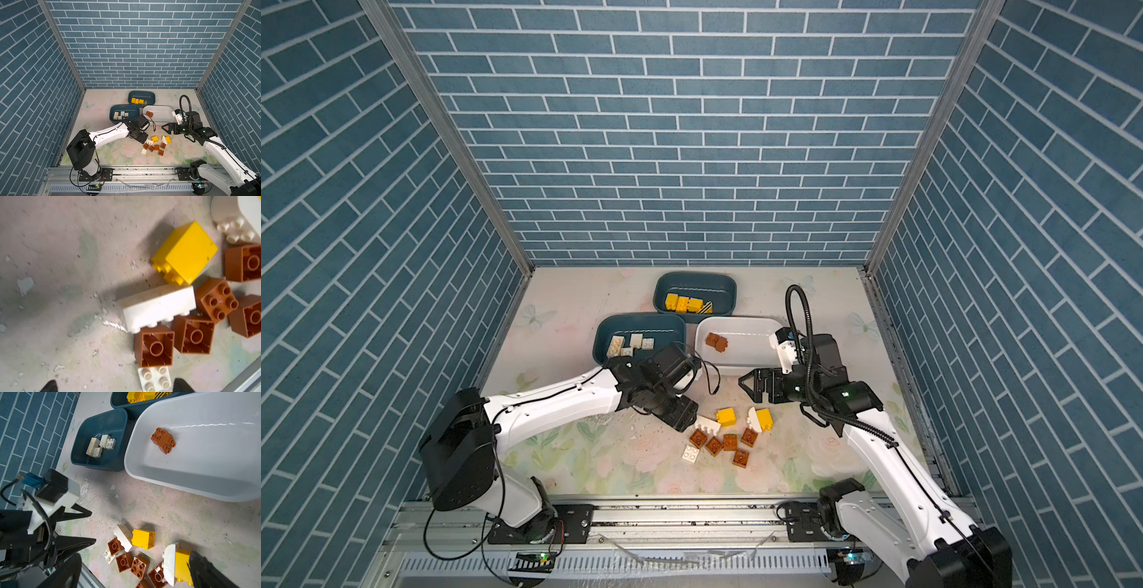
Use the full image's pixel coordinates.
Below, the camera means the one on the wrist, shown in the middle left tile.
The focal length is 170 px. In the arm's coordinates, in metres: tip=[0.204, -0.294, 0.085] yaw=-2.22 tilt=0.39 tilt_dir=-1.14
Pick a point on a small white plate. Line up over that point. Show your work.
Small white plate: pixel (153, 381)
Going straight down, the gripper lands at: (98, 332)
Error right in the image ≈ 0.057 m
Error up in the image ≈ -0.050 m
Image right, in the arm's axes = (cos(yaw), sin(yaw)) = (cos(-2.22), sin(-2.22)) = (-0.605, -0.797)
Image up, in the arm's axes = (-sin(yaw), cos(yaw)) = (0.797, -0.605)
Move = error right * image right + error up * image up = 0.057 * (-0.605, -0.797) + (-0.050) * (0.797, -0.605) = (-0.074, -0.015) m
Target = tip + move = (0.204, -0.294) + (-0.074, -0.015) = (0.130, -0.309) m
Length of the move = sqrt((-0.074)^2 + (-0.015)^2) = 0.076 m
Lined up already (within 0.02 m)? 0.076 >= 0.02, so no
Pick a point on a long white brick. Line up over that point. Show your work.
Long white brick: pixel (158, 307)
Going straight down, the gripper lands at: (98, 332)
Error right in the image ≈ 0.047 m
Error up in the image ≈ 0.028 m
Image right, in the arm's axes = (cos(yaw), sin(yaw)) = (cos(-2.22), sin(-2.22)) = (-0.605, -0.797)
Image up, in the arm's axes = (-sin(yaw), cos(yaw)) = (0.797, -0.605)
Move = error right * image right + error up * image up = 0.047 * (-0.605, -0.797) + 0.028 * (0.797, -0.605) = (-0.006, -0.054) m
Target = tip + move = (0.204, -0.294) + (-0.006, -0.054) = (0.198, -0.348) m
Length of the move = sqrt((-0.006)^2 + (-0.054)^2) = 0.054 m
Lined up already (within 0.02 m)? 0.054 >= 0.02, so no
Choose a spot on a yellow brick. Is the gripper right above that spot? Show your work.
Yellow brick: pixel (184, 253)
Going straight down, the gripper lands at: (98, 332)
Error right in the image ≈ 0.069 m
Error up in the image ≈ 0.071 m
Image right, in the arm's axes = (cos(yaw), sin(yaw)) = (cos(-2.22), sin(-2.22)) = (-0.605, -0.797)
Image up, in the arm's axes = (-sin(yaw), cos(yaw)) = (0.797, -0.605)
Move = error right * image right + error up * image up = 0.069 * (-0.605, -0.797) + 0.071 * (0.797, -0.605) = (0.015, -0.098) m
Target = tip + move = (0.204, -0.294) + (0.015, -0.098) = (0.219, -0.392) m
Length of the move = sqrt(0.015^2 + (-0.098)^2) = 0.099 m
Lined up (within 0.02 m)? 0.099 >= 0.02, so no
